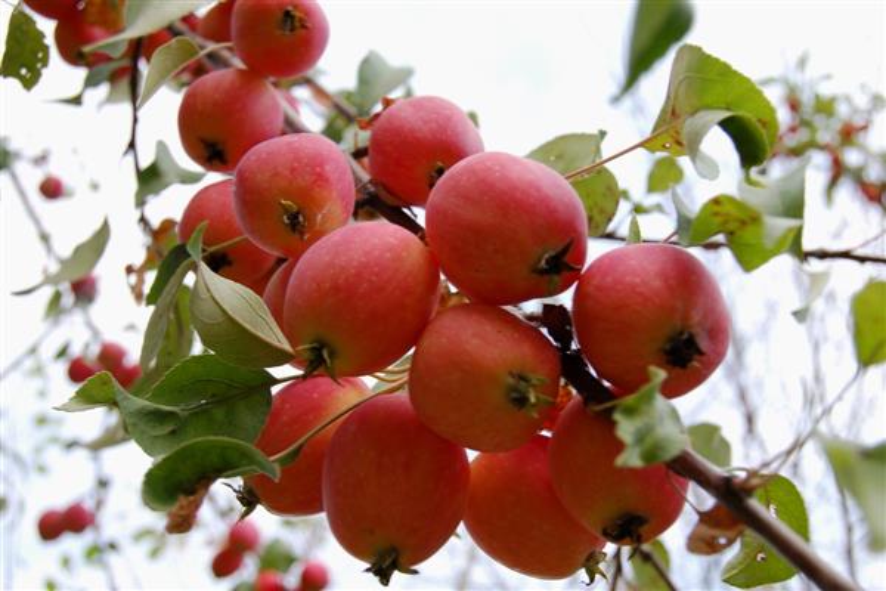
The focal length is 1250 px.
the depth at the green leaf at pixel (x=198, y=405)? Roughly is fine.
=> 30cm
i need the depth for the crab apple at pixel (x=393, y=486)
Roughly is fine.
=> 29cm
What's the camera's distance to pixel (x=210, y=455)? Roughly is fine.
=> 26cm
